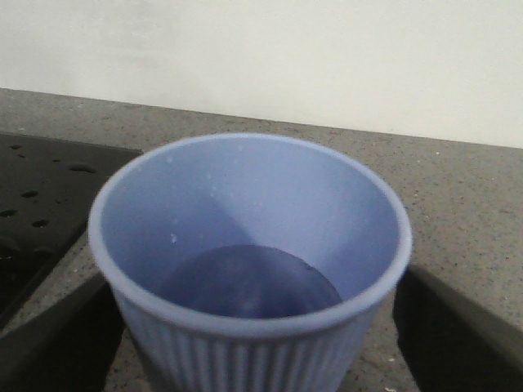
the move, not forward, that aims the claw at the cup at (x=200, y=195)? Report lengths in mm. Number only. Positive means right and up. -20, 26
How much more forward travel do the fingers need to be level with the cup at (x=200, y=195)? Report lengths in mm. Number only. 16
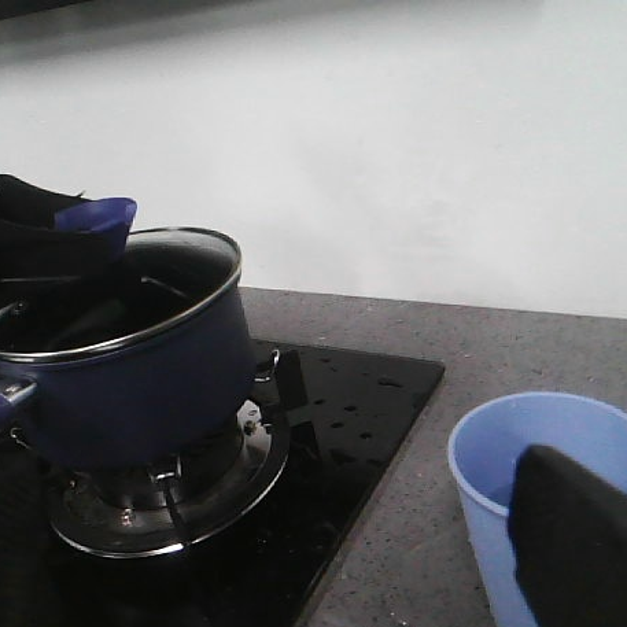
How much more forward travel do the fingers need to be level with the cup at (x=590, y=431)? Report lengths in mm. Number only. 172
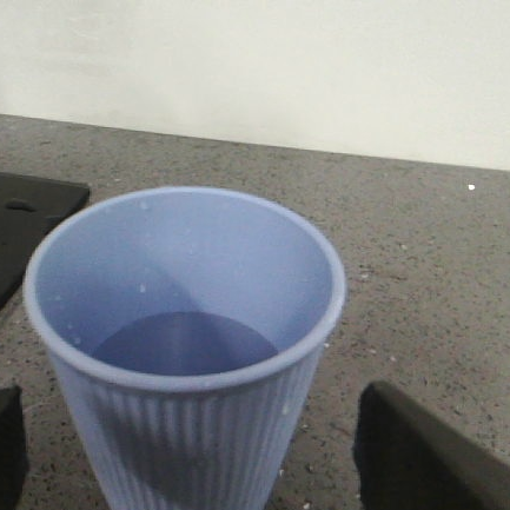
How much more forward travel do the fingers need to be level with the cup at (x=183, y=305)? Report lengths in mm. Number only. 85
